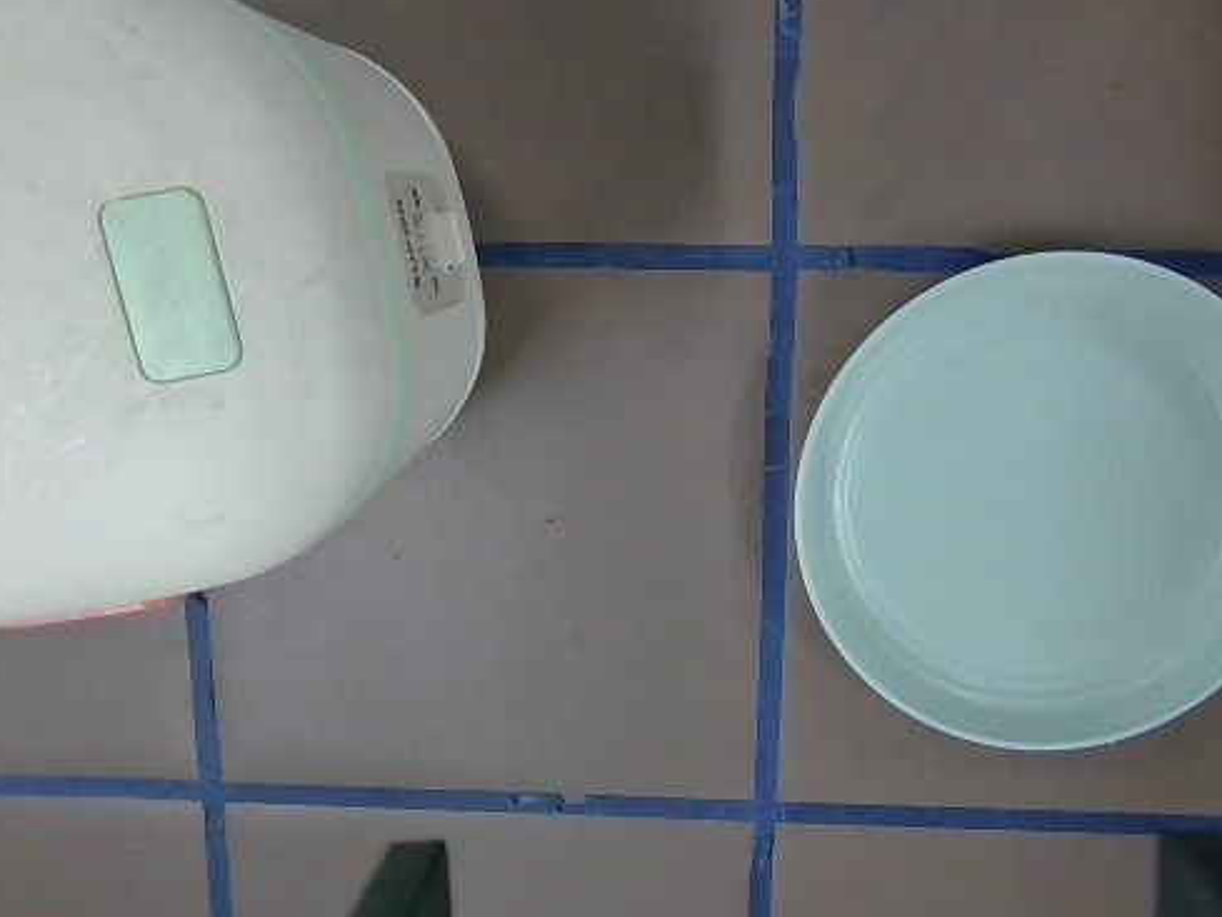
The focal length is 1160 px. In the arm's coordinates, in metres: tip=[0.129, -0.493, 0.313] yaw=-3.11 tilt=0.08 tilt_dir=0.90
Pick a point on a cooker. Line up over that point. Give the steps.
Cooker: pixel (206, 341)
Where the gripper would land: (781, 463)
Gap right in the image ≈ -0.142 m
Gap up in the image ≈ 0.065 m
Image right, in the arm's axes = (cos(yaw), sin(yaw)) = (cos(-3.11), sin(-3.11)) = (-1.000, -0.032)
Image up, in the arm's axes = (-sin(yaw), cos(yaw)) = (0.032, -1.000)
Move = gap right × image right + gap up × image up = -0.142 × (-1.000, -0.032) + 0.065 × (0.032, -1.000) = (0.144, -0.060) m
Target = tip + move = (0.129, -0.493) + (0.144, -0.060) = (0.273, -0.553) m
Length of the move = √(0.144² + (-0.060)²) = 0.156 m
Lined up to begin with (within 0.02 m)? 0.156 ≥ 0.02, so no
